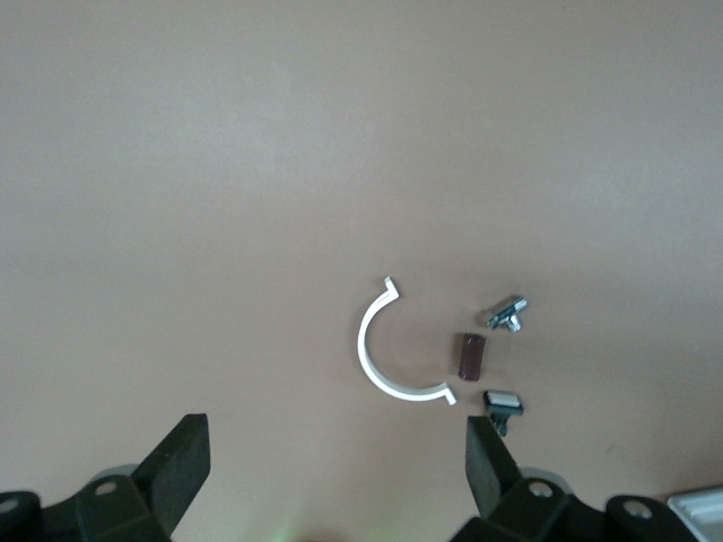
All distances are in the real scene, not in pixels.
[INFO] the spot at pixel (219, 233)–the spot at pixel (529, 59) distance: 46.8 centimeters
[INFO] the spot at pixel (347, 212)–the spot at pixel (616, 207) distance: 35.6 centimeters
[INFO] the spot at pixel (148, 320)–the spot at pixel (280, 168) distance: 29.8 centimeters
[INFO] measured depth of the spot at pixel (529, 59): 54.9 centimeters
[INFO] the spot at pixel (347, 212) distance from lens: 59.7 centimeters
[INFO] the spot at pixel (608, 387) depth from viewpoint: 61.7 centimeters
